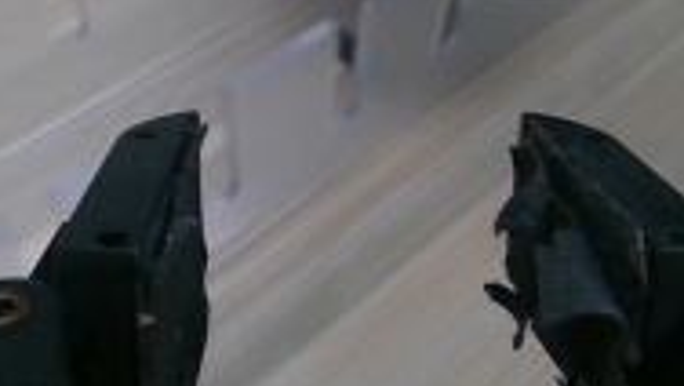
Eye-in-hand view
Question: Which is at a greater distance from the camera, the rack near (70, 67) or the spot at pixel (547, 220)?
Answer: The rack near (70, 67)

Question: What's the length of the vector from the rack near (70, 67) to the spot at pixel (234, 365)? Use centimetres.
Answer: 9.2 centimeters

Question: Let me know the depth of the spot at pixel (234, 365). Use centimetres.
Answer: 19.9 centimeters

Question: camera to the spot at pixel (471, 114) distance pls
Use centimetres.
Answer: 25.0 centimeters

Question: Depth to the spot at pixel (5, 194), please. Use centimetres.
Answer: 21.4 centimeters

